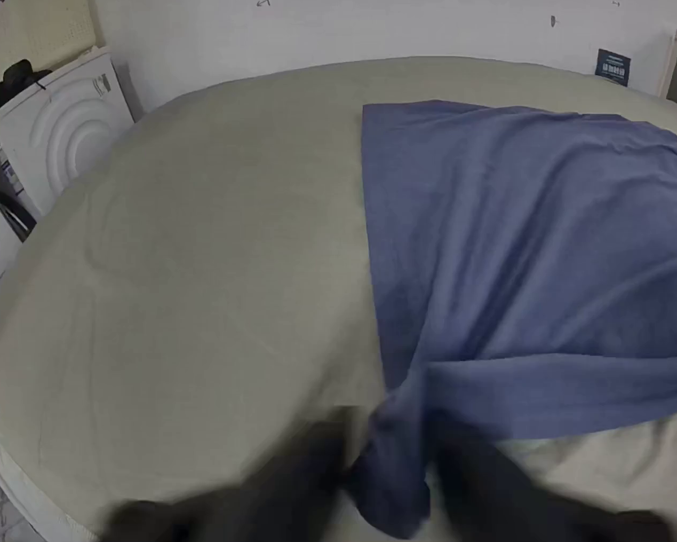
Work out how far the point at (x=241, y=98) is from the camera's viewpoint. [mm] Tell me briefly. In this image, the depth of the point at (x=241, y=98) is roughly 649 mm.
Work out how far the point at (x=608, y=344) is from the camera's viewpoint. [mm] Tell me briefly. In this image, the depth of the point at (x=608, y=344) is roughly 136 mm.
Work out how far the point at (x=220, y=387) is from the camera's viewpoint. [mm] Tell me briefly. In this image, the depth of the point at (x=220, y=387) is roughly 172 mm.
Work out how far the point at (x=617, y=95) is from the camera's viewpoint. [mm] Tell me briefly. In this image, the depth of the point at (x=617, y=95) is roughly 479 mm.
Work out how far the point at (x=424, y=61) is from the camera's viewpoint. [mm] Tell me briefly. In this image, the depth of the point at (x=424, y=61) is roughly 696 mm.
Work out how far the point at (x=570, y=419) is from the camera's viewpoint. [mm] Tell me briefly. In this image, the depth of the point at (x=570, y=419) is roughly 116 mm.
